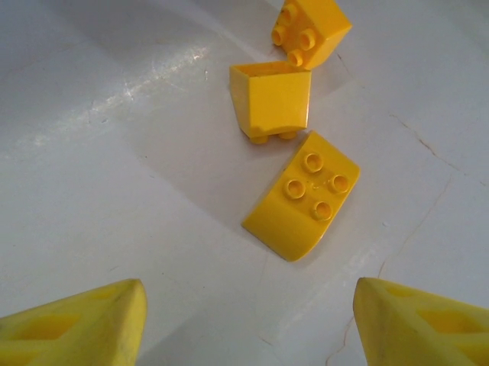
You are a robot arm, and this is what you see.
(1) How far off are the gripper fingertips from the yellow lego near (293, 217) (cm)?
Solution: About 5.0 centimetres straight-line.
